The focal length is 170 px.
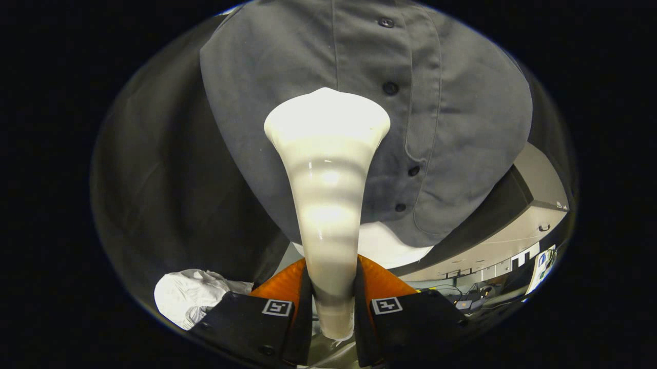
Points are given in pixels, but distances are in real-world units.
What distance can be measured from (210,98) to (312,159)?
0.155m

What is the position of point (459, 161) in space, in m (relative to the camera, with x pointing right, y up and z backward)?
(0.157, 0.042, -0.161)

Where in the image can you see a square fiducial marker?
[277, 307]

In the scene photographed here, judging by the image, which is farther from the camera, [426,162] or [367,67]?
[426,162]

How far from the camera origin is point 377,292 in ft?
0.267

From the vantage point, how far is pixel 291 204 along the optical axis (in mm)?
243

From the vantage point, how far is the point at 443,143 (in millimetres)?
150

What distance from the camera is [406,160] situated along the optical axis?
0.170 m

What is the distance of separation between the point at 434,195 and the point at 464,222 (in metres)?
0.167

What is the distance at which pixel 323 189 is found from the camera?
104mm

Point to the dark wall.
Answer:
(154, 195)

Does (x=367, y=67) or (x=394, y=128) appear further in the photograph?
(x=394, y=128)

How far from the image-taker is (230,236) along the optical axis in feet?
2.107

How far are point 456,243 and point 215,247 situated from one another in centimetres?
85.5

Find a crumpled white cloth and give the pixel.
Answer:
[187,297]

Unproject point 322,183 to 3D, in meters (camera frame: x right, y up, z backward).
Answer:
(-0.007, 0.006, -0.104)

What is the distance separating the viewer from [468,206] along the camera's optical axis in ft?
0.702

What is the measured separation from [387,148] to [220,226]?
2.308ft

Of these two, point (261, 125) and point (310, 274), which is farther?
point (261, 125)

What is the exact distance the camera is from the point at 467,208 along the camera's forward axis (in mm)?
217

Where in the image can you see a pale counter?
(513, 246)
